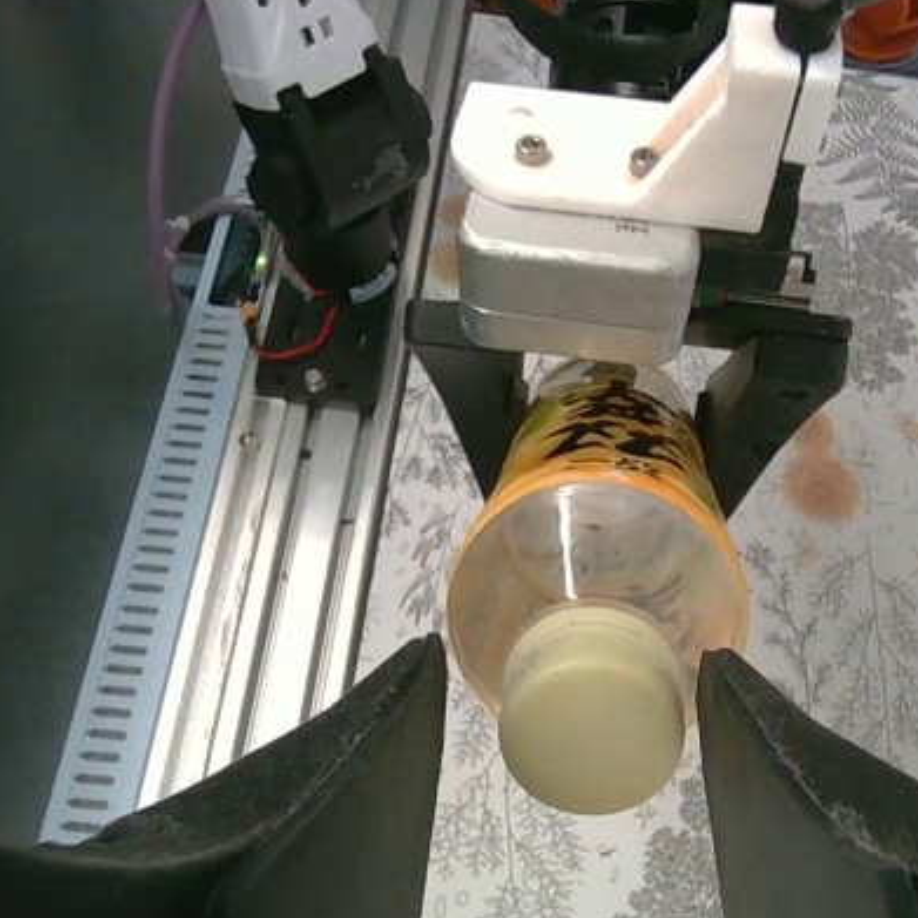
What side-to-side motion aligns the claw with the pale round bottle cap at x=595, y=714?
Maybe 0.4 cm right.
